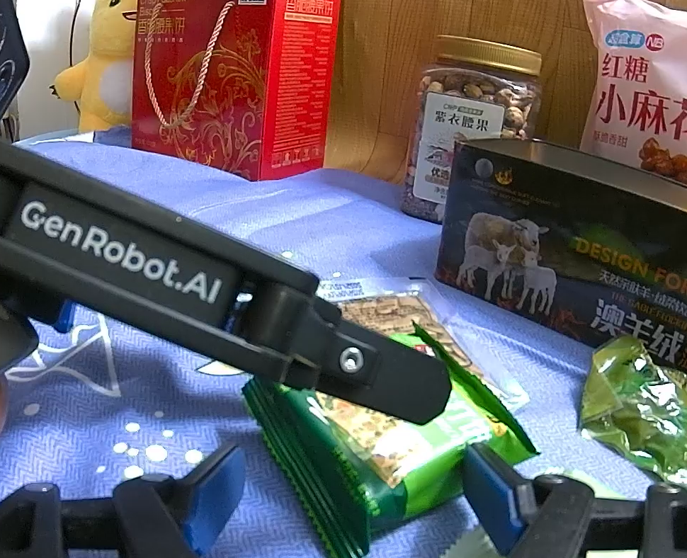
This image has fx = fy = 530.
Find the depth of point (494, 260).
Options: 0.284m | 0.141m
0.284m
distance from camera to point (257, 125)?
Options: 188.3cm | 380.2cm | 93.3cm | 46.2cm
46.2cm
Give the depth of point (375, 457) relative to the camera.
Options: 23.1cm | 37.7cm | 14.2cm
14.2cm
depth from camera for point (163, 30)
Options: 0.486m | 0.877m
0.486m
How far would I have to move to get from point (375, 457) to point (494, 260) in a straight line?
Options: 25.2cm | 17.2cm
17.2cm
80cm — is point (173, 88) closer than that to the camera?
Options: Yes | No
Yes
